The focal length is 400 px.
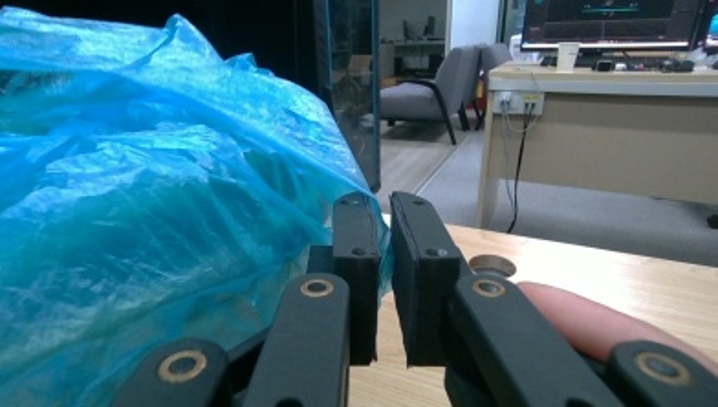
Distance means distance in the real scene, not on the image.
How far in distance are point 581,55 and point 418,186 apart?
3.659 ft

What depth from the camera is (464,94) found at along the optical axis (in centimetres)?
366.6

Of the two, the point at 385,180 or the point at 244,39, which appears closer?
the point at 244,39

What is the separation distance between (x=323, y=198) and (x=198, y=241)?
4.0 centimetres

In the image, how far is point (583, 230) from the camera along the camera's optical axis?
1.953 m

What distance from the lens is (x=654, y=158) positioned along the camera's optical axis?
1.383 meters

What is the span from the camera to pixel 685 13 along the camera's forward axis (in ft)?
5.189

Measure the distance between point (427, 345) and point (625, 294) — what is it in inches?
15.51

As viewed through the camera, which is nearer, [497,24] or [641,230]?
[641,230]

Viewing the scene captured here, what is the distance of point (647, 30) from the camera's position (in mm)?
1632

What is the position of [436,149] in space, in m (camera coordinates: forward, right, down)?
(3.259, 0.630, -0.440)

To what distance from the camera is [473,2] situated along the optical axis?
4.663 m

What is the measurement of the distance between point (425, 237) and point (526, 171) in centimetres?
162.7

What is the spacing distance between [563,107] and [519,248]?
1176 mm

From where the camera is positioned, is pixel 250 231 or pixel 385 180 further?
pixel 385 180

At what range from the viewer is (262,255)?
0.114 metres

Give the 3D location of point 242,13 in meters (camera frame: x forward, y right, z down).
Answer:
(1.371, -0.407, -0.664)

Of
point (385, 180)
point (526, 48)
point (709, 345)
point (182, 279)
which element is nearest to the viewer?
point (182, 279)

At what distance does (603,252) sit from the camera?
46.1cm

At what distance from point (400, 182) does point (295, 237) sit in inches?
96.72

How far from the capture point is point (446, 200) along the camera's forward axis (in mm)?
2282

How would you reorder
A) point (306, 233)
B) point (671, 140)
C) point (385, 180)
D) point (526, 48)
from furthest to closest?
point (385, 180), point (526, 48), point (671, 140), point (306, 233)

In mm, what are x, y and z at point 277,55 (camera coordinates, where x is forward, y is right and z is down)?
(1385, -287, -518)
